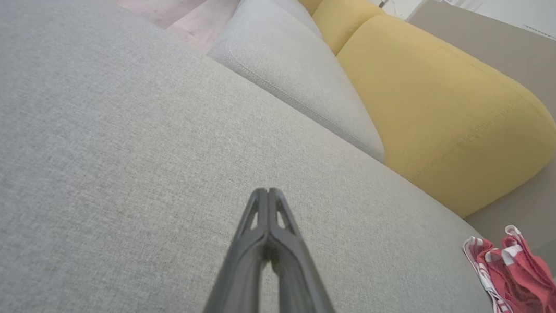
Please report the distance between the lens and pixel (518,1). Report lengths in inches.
approximately 53.8 in
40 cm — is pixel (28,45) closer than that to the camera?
yes
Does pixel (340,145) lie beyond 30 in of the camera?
no
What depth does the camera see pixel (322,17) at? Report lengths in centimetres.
approximately 219.9 cm
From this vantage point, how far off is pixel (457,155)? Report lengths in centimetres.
approximately 66.9 cm
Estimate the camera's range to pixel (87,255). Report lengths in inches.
approximately 5.1 in
